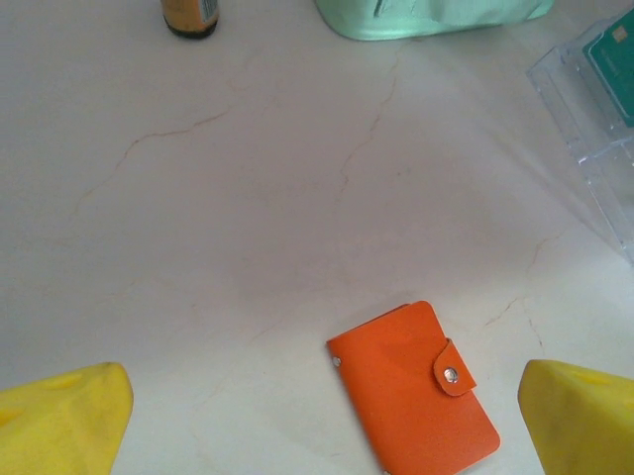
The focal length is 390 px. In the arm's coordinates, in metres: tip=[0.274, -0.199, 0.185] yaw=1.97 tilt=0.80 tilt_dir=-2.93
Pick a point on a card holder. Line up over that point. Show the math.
Card holder: pixel (414, 391)
Going straight down, the gripper lands at: (275, 375)
Offset right in the picture ≈ 0.088 m
Offset up in the picture ≈ -0.011 m
Picture right, in the arm's axes = (cos(yaw), sin(yaw)) = (cos(1.97), sin(1.97)) = (-0.389, 0.921)
Picture up, in the arm's axes = (-sin(yaw), cos(yaw)) = (-0.921, -0.389)
Move = offset right × picture right + offset up × picture up = 0.088 × (-0.389, 0.921) + (-0.011) × (-0.921, -0.389) = (-0.024, 0.085) m
Goal = tip + move = (0.274, -0.199) + (-0.024, 0.085) = (0.250, -0.114) m
Length of the move = √((-0.024)² + 0.085²) = 0.088 m
Lined up before the move (within 0.02 m)? 0.088 ≥ 0.02, so no
